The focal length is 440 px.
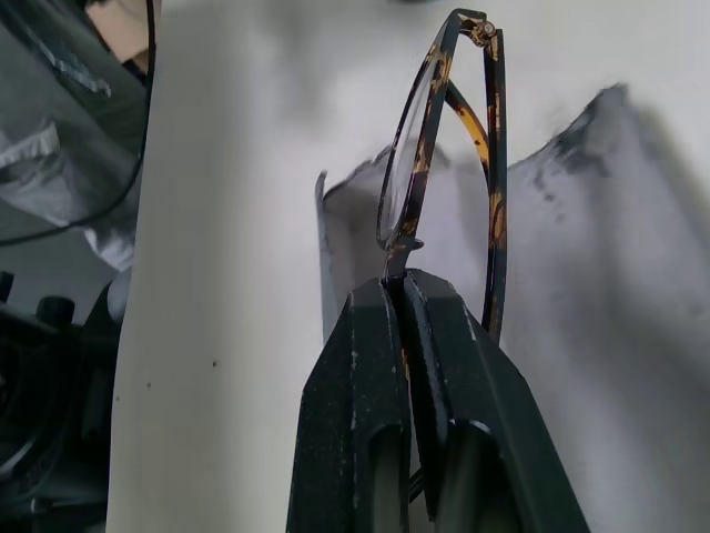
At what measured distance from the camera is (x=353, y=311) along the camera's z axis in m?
0.077

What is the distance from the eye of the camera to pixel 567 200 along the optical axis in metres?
0.175

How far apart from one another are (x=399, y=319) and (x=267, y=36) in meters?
0.327

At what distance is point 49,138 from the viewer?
2.411ft

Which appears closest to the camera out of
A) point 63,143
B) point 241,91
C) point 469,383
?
point 469,383

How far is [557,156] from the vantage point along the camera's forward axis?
0.187m

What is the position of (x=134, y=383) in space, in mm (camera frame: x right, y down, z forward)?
(-113, 63, 230)

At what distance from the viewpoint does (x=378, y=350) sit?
0.068m

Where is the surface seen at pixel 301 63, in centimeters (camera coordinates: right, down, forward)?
(-3.4, -14.2, 30.9)

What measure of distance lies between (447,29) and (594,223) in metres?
0.100

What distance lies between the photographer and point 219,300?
23.8 centimetres

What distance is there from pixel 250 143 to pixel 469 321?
254 millimetres

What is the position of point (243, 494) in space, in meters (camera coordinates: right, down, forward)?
(-0.045, 0.097, 0.185)

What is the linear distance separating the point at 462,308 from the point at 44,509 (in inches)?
15.89

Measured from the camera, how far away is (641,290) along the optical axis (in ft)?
0.481

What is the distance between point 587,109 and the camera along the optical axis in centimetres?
19.1

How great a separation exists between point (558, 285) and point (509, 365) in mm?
108

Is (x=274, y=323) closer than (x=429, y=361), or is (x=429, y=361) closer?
(x=429, y=361)

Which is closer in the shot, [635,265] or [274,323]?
[635,265]

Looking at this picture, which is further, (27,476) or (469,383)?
(27,476)

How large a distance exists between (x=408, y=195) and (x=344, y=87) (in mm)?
212

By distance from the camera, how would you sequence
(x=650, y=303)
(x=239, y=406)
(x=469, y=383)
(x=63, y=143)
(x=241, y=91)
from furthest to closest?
(x=63, y=143) > (x=241, y=91) > (x=239, y=406) > (x=650, y=303) > (x=469, y=383)

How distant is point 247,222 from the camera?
0.844ft
